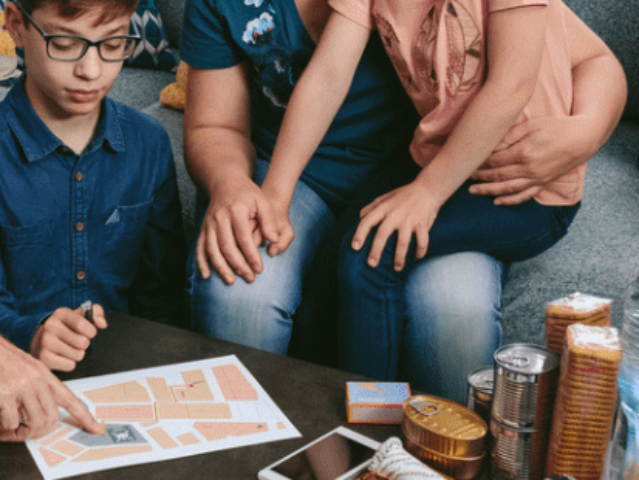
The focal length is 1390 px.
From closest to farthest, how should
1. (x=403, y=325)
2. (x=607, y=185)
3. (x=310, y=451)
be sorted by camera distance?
(x=310, y=451), (x=403, y=325), (x=607, y=185)

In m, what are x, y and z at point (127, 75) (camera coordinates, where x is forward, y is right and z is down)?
(2.64, -0.37, -0.32)

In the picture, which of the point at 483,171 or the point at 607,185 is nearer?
the point at 483,171

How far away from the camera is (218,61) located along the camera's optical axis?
1968mm

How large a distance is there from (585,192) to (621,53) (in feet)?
1.13

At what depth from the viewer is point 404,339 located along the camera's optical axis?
6.10 feet

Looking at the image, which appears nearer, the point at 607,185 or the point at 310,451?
the point at 310,451

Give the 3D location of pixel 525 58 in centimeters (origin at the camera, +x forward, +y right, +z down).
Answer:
(175, 25, -22)

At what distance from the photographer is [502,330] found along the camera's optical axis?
1.92m

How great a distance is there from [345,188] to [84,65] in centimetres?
46

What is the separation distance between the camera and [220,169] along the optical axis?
74.6 inches

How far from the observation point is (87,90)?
173 cm

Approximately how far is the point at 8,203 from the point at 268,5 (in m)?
0.46

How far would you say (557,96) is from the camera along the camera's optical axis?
190cm

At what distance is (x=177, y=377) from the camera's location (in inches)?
59.6

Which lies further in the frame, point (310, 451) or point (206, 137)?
point (206, 137)

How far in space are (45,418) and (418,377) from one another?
2.01ft

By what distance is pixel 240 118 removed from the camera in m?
2.01

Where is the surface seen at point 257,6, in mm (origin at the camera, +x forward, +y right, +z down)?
(1930, -86, -324)

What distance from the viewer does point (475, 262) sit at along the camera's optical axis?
1848 millimetres

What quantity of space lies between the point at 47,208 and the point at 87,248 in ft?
0.27

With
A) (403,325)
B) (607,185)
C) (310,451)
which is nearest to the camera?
(310,451)

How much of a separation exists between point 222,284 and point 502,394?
566mm
